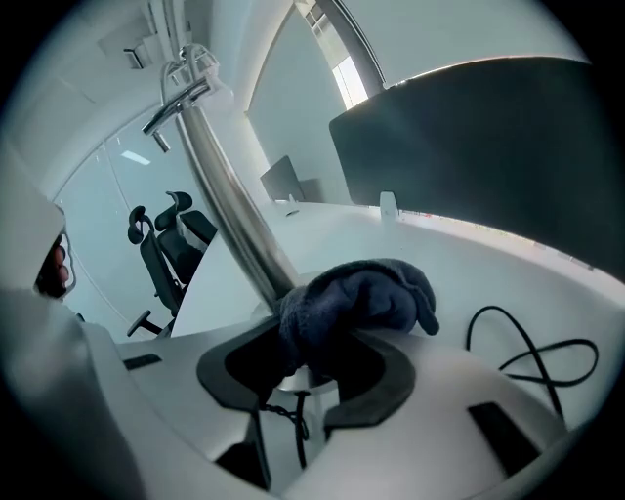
Operator: Where along the depth axis is the point at (184, 273), counting from the camera?
Robot: 116.2 centimeters
Operator: Verify: the point at (285, 238) has smaller depth from the camera than the point at (442, 293). (yes/no)
Robot: no
Operator: Camera-to-point at (423, 157) range?
Robot: 19.2 centimeters
Operator: What's the camera's distance to the point at (196, 289)?
Robot: 38.2 centimeters
Operator: Compute the depth of the point at (282, 204) in camera coordinates.
Robot: 96.3 centimeters
Operator: How far does the point at (318, 305) lie from the point of view of this shot?
Robot: 8.8 centimeters
